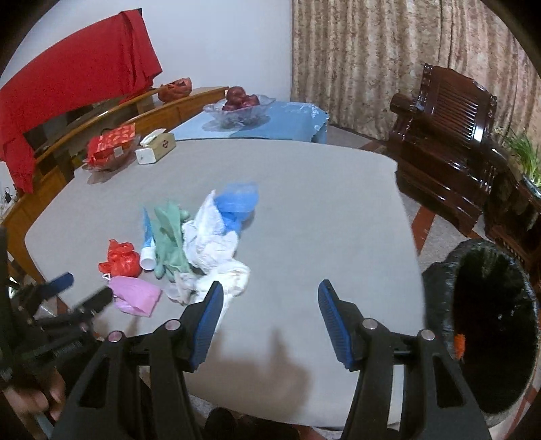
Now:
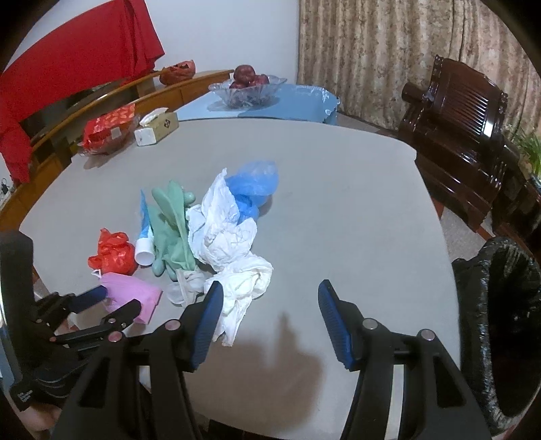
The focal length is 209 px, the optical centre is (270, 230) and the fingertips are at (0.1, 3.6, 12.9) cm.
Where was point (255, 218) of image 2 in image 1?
[237, 230]
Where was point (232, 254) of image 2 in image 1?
[218, 259]
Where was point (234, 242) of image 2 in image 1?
[220, 250]
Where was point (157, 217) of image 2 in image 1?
[158, 230]
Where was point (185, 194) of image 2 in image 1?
[181, 211]
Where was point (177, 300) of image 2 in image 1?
[173, 296]
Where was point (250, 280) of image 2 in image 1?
[230, 279]
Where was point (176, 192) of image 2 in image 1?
[174, 209]
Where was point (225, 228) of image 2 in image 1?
[212, 239]
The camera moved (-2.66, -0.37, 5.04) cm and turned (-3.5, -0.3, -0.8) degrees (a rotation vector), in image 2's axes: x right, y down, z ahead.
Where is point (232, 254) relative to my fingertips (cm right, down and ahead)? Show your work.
Match in image 1: (218, 259)
Lens distortion: too large to triangulate
Depth ≈ 20.2 cm
Right of the camera = (x − centre x) × depth / focal length = (232 − 270) × 20.2 / 209 = -3.7 cm
Down from the camera = (y − centre y) × depth / focal length = (254 − 230) × 20.2 / 209 = 2.3 cm
Offset = (right, down, depth) − fingertips = (-3.7, 2.3, 20.2) − (0.1, 3.6, 12.9) = (-3.8, -1.3, 7.3) cm
Between the fingers? no
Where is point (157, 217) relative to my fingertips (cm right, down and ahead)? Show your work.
Match in image 1: (158, 230)
Lens distortion: too large to triangulate
Depth ≈ 24.1 cm
Right of the camera ≈ -14.7 cm
Down from the camera ≈ -1.7 cm
Offset = (right, down, depth) − fingertips = (-14.7, -1.7, 24.1) − (0.1, 3.6, 12.9) = (-14.8, -5.3, 11.2) cm
Between the fingers? no
